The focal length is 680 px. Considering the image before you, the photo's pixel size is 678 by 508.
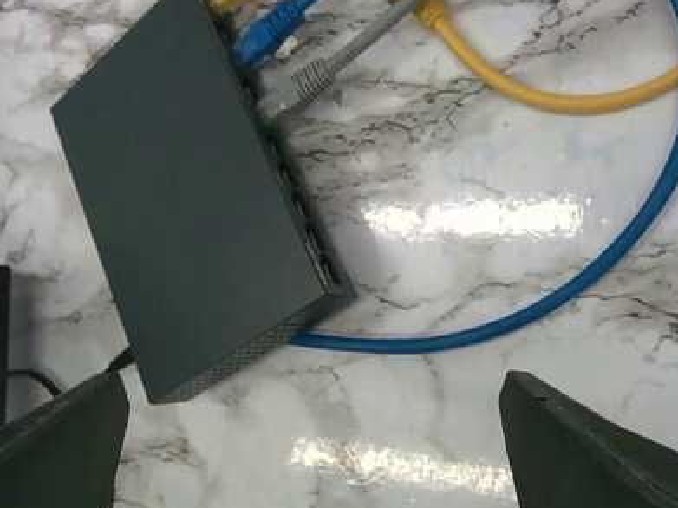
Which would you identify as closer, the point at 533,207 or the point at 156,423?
the point at 533,207

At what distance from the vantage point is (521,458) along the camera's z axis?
13.4 centimetres

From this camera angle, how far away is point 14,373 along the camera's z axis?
0.379 meters

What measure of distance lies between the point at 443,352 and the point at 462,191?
6.2 centimetres

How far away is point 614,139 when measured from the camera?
0.237m

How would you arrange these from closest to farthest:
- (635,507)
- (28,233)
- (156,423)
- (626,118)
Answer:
(635,507) → (626,118) → (156,423) → (28,233)

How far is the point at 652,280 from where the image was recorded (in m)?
0.228

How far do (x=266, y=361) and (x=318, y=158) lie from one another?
0.300 ft

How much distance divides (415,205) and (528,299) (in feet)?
0.188

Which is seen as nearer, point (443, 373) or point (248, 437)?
point (443, 373)

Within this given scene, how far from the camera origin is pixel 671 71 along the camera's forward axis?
22.6cm

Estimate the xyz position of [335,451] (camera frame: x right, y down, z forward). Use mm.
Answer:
(-1, 83, 283)

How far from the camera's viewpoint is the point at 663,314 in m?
0.226

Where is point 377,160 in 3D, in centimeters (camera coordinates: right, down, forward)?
(1.5, -3.8, 28.0)

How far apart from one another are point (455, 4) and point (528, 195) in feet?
0.261

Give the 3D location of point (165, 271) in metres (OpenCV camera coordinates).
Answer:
(-0.073, 0.008, 0.288)

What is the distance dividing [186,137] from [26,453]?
0.204 metres

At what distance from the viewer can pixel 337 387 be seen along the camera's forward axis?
284 millimetres

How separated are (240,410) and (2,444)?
21.0 cm

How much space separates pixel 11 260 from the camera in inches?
15.24

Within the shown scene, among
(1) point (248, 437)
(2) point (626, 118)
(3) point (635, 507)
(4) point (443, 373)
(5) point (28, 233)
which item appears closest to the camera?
(3) point (635, 507)

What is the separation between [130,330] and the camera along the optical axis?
0.967ft
